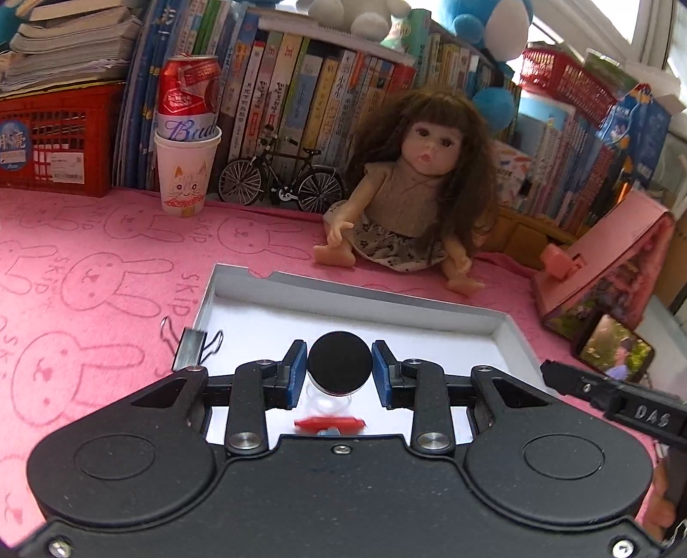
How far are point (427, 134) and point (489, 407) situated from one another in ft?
1.026

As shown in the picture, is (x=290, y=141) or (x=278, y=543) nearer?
(x=278, y=543)

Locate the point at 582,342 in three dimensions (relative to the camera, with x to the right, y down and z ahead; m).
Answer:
(0.337, 0.100, 0.346)

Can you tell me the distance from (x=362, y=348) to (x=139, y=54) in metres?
0.397

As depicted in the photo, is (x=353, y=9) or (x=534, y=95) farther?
(x=534, y=95)

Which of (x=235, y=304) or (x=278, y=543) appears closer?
(x=278, y=543)

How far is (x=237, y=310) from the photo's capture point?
0.811 feet

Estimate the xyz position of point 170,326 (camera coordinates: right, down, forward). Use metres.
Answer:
(-0.130, 0.042, 0.217)

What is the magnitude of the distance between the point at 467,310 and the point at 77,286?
36.8 centimetres

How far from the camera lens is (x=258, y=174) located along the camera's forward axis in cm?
39.1

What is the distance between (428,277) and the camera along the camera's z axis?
393mm

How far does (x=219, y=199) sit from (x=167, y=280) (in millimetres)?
175

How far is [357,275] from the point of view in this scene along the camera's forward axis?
13.78 inches

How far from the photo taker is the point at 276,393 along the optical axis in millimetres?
97

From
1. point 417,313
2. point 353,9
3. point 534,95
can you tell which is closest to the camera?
point 417,313

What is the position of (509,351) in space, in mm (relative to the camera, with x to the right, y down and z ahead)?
(177, 86, 299)

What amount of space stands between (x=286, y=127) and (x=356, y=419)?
361 mm

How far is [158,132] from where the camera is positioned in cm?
27.5

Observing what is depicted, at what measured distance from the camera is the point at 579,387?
0.507 ft

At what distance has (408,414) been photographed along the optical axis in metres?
0.217

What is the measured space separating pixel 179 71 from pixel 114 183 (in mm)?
197

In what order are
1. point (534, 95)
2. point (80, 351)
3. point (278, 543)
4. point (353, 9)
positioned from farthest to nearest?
point (534, 95), point (353, 9), point (80, 351), point (278, 543)

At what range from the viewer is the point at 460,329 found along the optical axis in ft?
1.017
